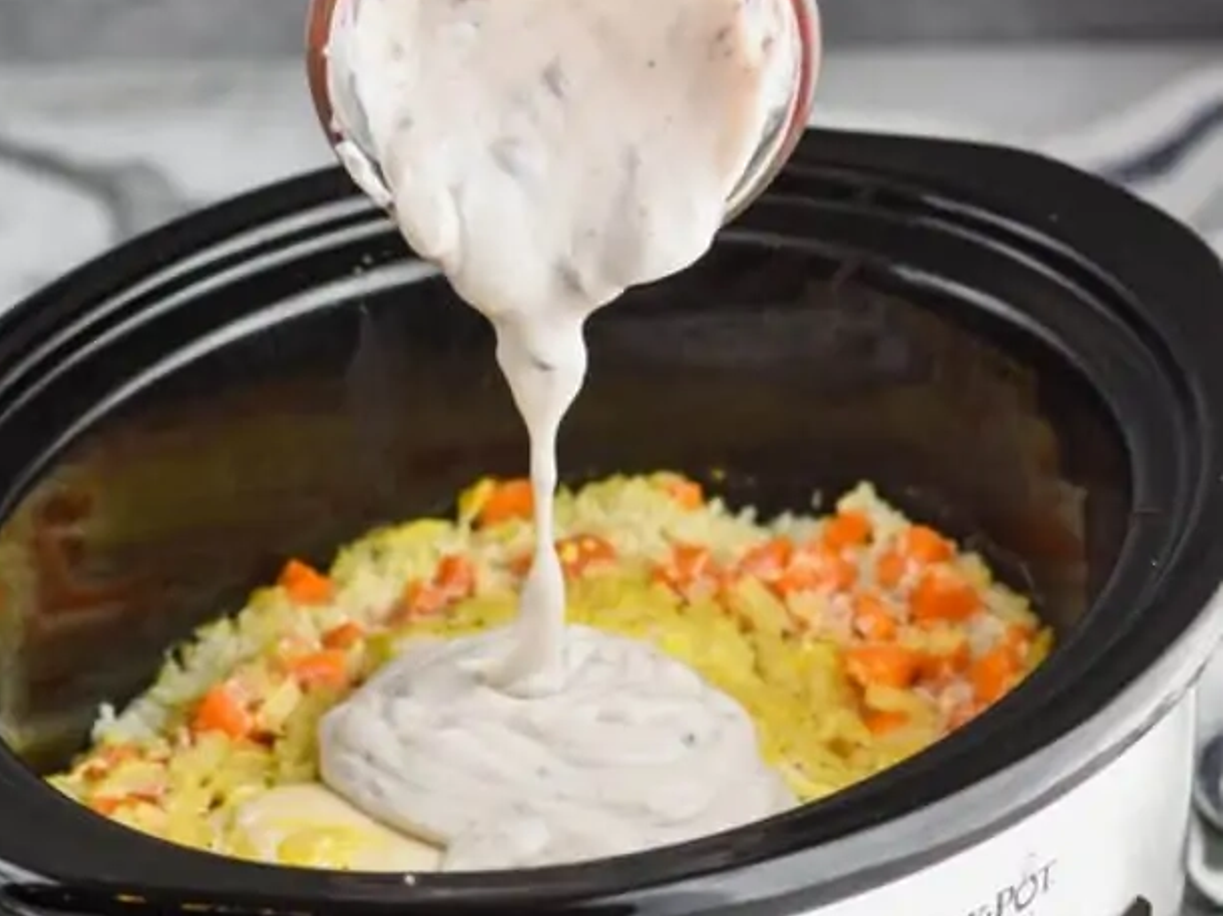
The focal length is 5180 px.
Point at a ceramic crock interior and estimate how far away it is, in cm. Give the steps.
Location: (452, 421)
Edge pixels: (1, 536), (1075, 371)
Apparent span = sqrt((1075 - 1)**2 + (536 - 371)**2) = 1087 px
Physical span ~ 27.1 cm
Distance = focal length * physical span / apparent span = 5180 * 27.1 / 1087 = 129.1 cm
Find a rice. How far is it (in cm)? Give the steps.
Location: (634, 562)
Edge pixels: (101, 718), (1021, 596)
Apparent span = sqrt((1021 - 101)**2 + (718 - 596)**2) = 928 px
Physical span ~ 23.3 cm
Distance = focal length * physical span / apparent span = 5180 * 23.3 / 928 = 130.1 cm
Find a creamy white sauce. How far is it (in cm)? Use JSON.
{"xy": [550, 215], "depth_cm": 113.5}
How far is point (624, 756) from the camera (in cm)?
120.6
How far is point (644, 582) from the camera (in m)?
1.328
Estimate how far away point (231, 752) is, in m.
1.264
